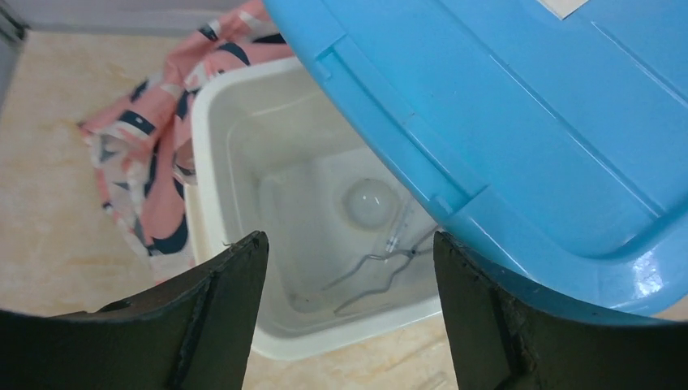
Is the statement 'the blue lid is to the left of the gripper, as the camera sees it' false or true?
false
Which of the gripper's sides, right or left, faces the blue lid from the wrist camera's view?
right
